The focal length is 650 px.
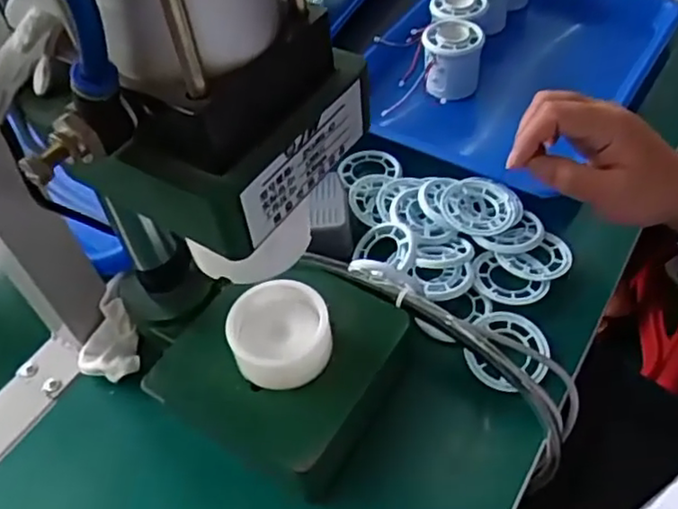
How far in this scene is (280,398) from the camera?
401 mm

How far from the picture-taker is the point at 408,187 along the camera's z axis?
54.2 cm

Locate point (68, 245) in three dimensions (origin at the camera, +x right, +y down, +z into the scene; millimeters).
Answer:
(-176, -6, 433)

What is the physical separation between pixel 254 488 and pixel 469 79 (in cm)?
41.8

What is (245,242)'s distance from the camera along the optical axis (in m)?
0.25

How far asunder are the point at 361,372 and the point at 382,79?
15.08 inches

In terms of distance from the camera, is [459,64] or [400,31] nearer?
[459,64]

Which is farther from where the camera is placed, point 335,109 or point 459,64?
point 459,64

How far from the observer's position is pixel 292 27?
9.43 inches

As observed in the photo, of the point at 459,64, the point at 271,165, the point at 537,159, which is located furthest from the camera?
the point at 459,64

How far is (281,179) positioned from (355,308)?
0.673 ft

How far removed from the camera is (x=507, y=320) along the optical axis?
0.46 metres

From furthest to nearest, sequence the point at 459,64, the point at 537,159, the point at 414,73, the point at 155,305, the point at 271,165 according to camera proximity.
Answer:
1. the point at 414,73
2. the point at 459,64
3. the point at 155,305
4. the point at 537,159
5. the point at 271,165

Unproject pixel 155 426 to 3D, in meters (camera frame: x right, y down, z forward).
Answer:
(-0.121, 0.114, 0.439)

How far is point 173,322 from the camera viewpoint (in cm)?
44.5

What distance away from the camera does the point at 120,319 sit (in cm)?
47.1

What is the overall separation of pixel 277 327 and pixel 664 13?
58.1 cm

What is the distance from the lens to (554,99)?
0.40 meters

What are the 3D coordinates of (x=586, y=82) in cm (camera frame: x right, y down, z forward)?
(29.2, -20.3, 75.4)

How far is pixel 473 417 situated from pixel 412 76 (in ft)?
1.20

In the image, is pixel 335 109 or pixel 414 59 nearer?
pixel 335 109

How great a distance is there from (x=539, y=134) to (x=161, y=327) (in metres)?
0.28

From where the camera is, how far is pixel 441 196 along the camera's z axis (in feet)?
1.72
